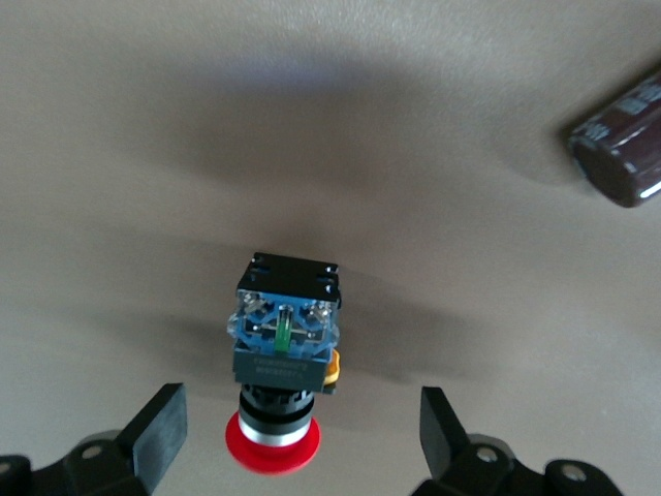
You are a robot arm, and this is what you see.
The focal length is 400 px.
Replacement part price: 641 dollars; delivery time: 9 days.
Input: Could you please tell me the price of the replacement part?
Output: 641 dollars
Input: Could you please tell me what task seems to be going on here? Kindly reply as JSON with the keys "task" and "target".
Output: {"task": "reaching to grasp an object", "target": "push-button switch"}
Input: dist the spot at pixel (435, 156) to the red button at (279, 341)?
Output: About 8.1 cm
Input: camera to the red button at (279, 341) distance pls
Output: About 13.3 cm
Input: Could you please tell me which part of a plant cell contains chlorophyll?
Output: The chloroplast
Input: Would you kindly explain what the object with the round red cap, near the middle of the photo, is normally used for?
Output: It is a push-button switch, normally pressed by hand to control or stop electrical equipment.
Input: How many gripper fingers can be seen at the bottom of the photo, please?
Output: Two gripper fingers
